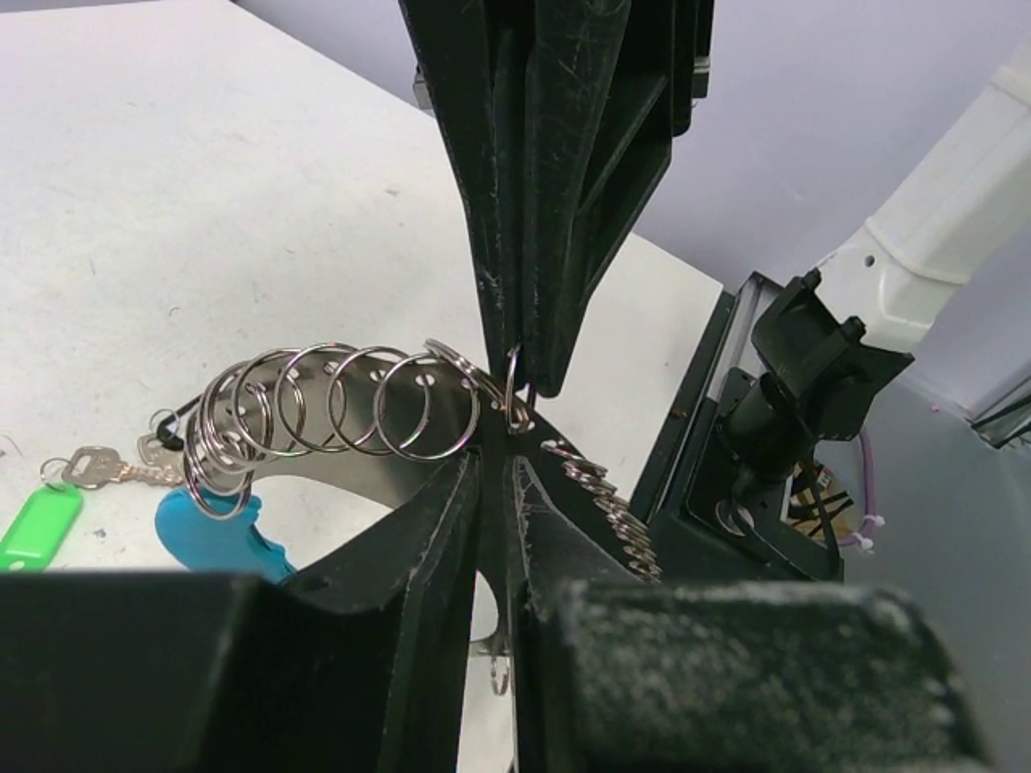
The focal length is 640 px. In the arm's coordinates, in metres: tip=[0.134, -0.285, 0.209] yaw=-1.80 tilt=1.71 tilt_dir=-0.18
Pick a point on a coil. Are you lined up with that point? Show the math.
Coil: at (588, 474)
Where the gripper would land, going straight down: (490, 466)
Gap right in the picture ~ 0.025 m
Gap up in the picture ~ 0.004 m
Picture right, in the arm's axes = (cos(yaw), sin(yaw)) = (cos(-1.80), sin(-1.80)) = (-0.227, -0.974)
Picture up, in the arm's axes = (-sin(yaw), cos(yaw)) = (0.974, -0.227)
Move = gap right * picture right + gap up * picture up = 0.025 * (-0.227, -0.974) + 0.004 * (0.974, -0.227) = (-0.002, -0.025) m
New position = tip + move = (0.134, -0.285) + (-0.002, -0.025) = (0.132, -0.310) m
Distance to move = sqrt((-0.002)**2 + (-0.025)**2) = 0.025 m
Lined up (within 0.02 m)? 0.025 >= 0.02, so no
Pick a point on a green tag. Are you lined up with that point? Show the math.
Green tag: at (34, 538)
Where the gripper would land, going straight down: (490, 466)
Gap right in the picture ~ -0.157 m
Gap up in the picture ~ 0.064 m (measured in the arm's xy plane; from this camera angle, the point appears below the landing spot)
Picture right, in the arm's axes = (cos(yaw), sin(yaw)) = (cos(-1.80), sin(-1.80)) = (-0.227, -0.974)
Picture up, in the arm's axes = (-sin(yaw), cos(yaw)) = (0.974, -0.227)
Move = gap right * picture right + gap up * picture up = -0.157 * (-0.227, -0.974) + 0.064 * (0.974, -0.227) = (0.098, 0.138) m
New position = tip + move = (0.134, -0.285) + (0.098, 0.138) = (0.232, -0.147) m
Distance to move = sqrt(0.098**2 + 0.138**2) = 0.169 m
Lined up (within 0.02 m)? 0.169 >= 0.02, so no
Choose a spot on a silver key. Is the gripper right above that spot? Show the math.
Silver key: at (94, 466)
Where the gripper would land, going straight down: (490, 466)
Gap right in the picture ~ -0.153 m
Gap up in the picture ~ 0.108 m
Picture right, in the arm's axes = (cos(yaw), sin(yaw)) = (cos(-1.80), sin(-1.80)) = (-0.227, -0.974)
Picture up, in the arm's axes = (-sin(yaw), cos(yaw)) = (0.974, -0.227)
Move = gap right * picture right + gap up * picture up = -0.153 * (-0.227, -0.974) + 0.108 * (0.974, -0.227) = (0.140, 0.125) m
New position = tip + move = (0.134, -0.285) + (0.140, 0.125) = (0.274, -0.160) m
Distance to move = sqrt(0.140**2 + 0.125**2) = 0.188 m
Lined up (within 0.02 m)? 0.188 >= 0.02, so no
